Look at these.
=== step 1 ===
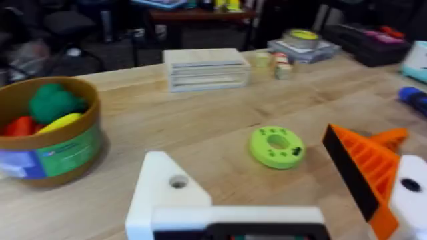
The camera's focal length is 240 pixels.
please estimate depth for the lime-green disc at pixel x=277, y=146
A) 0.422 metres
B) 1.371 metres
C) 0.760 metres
A) 0.422 metres
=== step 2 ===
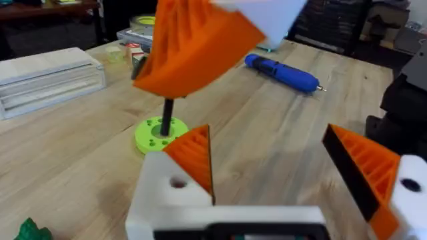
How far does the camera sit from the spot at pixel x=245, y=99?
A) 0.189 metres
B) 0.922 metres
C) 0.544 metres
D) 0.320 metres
C) 0.544 metres
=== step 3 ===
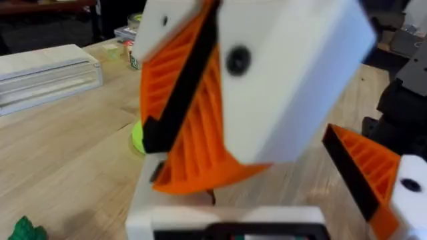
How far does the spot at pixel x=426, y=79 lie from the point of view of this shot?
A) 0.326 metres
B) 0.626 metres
A) 0.326 metres
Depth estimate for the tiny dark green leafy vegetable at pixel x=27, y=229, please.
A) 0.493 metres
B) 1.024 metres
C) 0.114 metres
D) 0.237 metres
D) 0.237 metres
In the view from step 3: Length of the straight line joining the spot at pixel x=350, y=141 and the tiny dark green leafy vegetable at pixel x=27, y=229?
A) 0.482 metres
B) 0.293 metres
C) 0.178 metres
B) 0.293 metres
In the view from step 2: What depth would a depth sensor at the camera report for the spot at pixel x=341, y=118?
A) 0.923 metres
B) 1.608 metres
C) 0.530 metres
C) 0.530 metres
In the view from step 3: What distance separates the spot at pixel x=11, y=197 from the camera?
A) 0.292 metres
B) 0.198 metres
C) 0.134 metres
A) 0.292 metres
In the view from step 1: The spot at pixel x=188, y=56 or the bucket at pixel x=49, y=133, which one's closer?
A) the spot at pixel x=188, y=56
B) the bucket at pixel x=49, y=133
B) the bucket at pixel x=49, y=133
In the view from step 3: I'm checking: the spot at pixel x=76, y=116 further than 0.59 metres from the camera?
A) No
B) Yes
A) No
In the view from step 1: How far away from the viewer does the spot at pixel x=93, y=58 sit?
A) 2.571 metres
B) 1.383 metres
A) 2.571 metres
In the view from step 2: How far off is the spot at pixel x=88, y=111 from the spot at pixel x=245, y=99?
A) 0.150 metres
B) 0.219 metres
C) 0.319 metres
C) 0.319 metres
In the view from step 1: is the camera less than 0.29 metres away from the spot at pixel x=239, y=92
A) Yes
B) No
B) No
